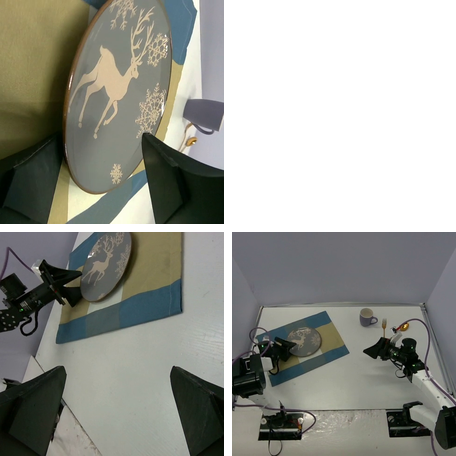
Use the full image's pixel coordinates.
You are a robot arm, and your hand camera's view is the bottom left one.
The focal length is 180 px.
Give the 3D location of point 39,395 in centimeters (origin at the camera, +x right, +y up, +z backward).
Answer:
(-4.0, -2.8, -10.2)

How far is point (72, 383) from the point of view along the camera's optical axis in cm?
52.2

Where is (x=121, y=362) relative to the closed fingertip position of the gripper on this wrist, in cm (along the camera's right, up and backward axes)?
(1.6, -1.9, -24.6)

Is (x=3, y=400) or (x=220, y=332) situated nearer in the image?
(x=3, y=400)

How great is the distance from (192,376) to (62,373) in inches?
3.63

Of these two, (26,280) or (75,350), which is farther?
(26,280)

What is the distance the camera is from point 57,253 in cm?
74.1

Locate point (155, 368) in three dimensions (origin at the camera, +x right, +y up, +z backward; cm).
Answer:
(7.8, -4.5, -32.7)

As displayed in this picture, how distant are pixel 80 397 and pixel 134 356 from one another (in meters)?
0.201

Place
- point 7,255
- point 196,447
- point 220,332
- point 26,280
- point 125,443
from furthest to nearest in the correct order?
1. point 26,280
2. point 7,255
3. point 125,443
4. point 220,332
5. point 196,447

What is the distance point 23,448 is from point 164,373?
0.261 m

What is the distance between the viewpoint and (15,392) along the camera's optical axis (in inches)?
3.54

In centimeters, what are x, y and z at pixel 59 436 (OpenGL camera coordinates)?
(-14.5, -25.6, -51.1)

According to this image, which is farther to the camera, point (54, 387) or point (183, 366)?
point (183, 366)

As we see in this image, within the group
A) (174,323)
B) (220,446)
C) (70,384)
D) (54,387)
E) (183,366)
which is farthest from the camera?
(70,384)

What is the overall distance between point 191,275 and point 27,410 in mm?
321

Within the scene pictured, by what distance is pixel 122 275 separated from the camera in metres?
0.431

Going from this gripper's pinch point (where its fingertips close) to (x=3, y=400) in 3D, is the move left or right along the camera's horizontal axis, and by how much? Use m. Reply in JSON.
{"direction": "left", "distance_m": 0.050}

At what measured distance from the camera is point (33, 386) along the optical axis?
0.099 meters

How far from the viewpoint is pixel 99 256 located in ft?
1.761

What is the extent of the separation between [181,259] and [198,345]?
166 millimetres

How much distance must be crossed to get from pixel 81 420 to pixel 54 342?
317mm

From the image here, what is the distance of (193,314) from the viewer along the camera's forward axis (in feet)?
0.966

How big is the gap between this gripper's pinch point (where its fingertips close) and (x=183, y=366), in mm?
179

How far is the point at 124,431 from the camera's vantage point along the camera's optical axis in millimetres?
350

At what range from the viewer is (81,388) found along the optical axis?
19.11 inches

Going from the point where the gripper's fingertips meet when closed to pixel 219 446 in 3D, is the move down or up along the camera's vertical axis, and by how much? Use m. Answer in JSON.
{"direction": "down", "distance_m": 0.022}
